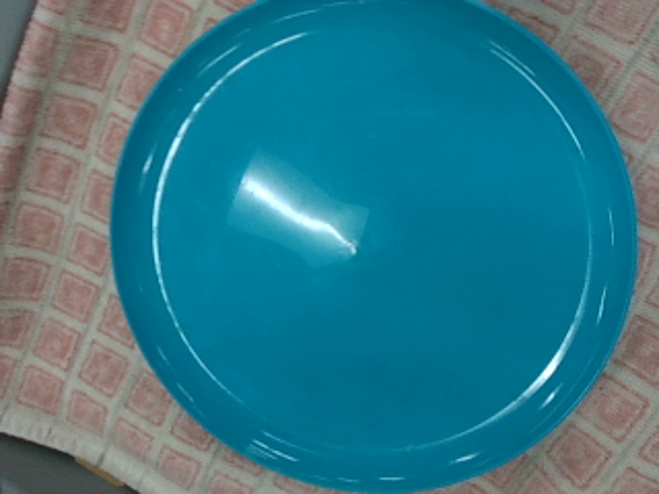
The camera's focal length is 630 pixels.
In camera coordinates, pixel (x=64, y=243) has a depth of 24.8 cm.
Pixel (x=106, y=155) is at a depth of 23.5 cm.
Pixel (x=188, y=157) is at a depth of 22.4 cm.
Looking through the camera, pixel (x=124, y=178) is about 22.3 cm away.
